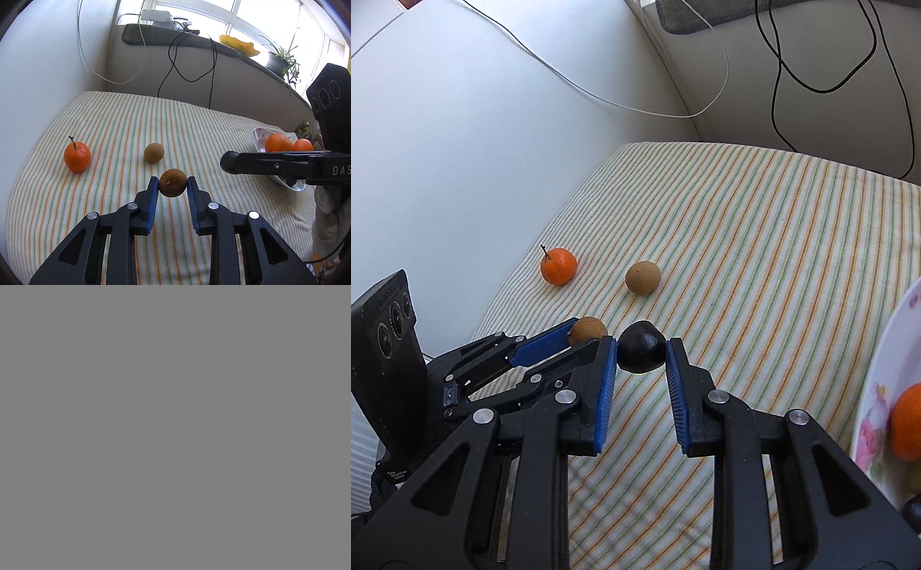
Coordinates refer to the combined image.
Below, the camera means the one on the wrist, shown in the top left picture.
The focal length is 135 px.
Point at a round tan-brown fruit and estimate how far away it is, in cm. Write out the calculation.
Pixel: (153, 152)
Edge pixels: (143, 153), (164, 153)
Span in the image = 164 - 143 = 21 px
True span ~ 2.6 cm
Depth = focal length * true span / span in the image = 135 * 2.6 / 21 = 16.7 cm
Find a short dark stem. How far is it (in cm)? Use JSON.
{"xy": [74, 144], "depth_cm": 12.5}
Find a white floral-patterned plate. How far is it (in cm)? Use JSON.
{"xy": [259, 136], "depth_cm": 25.9}
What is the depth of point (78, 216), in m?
0.100
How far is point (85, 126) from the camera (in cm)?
19.0
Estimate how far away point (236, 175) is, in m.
0.193
